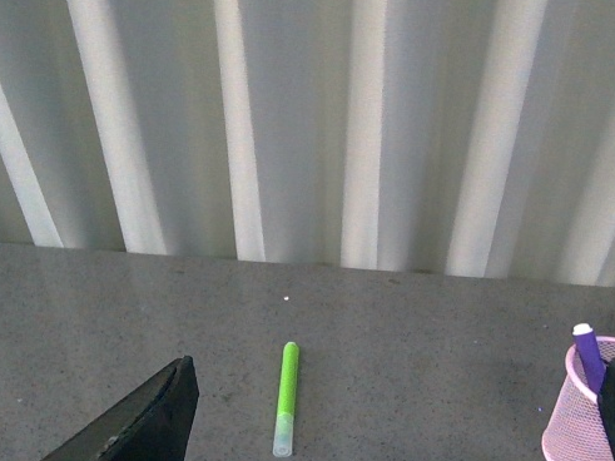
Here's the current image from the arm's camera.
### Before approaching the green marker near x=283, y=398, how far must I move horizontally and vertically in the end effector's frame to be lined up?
68 mm to the left, 259 mm down

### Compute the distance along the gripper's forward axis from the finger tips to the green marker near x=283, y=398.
approximately 262 mm

